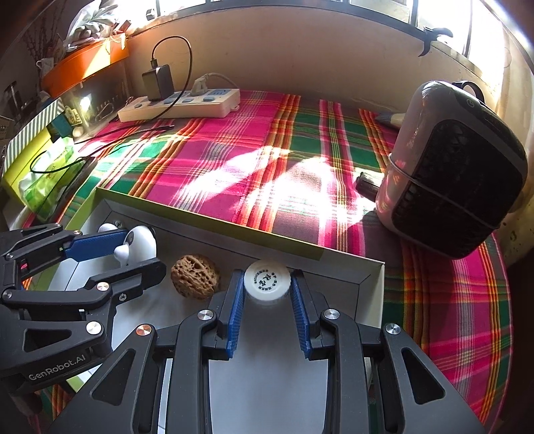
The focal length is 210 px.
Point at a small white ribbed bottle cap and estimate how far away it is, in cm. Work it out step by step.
Position in the image: (267, 279)
Edges: (244, 282), (290, 282)
Span in the image = 290 - 244 = 46 px
True span ≈ 2.5 cm
Depth = focal length × true span / span in the image = 210 × 2.5 / 46 = 11.4 cm
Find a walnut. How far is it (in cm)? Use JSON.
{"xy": [195, 276], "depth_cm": 11.0}
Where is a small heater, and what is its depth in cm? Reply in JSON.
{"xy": [434, 190], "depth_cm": 10.0}
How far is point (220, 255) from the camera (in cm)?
14.2
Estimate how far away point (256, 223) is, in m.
0.16
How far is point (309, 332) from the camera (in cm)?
7.2
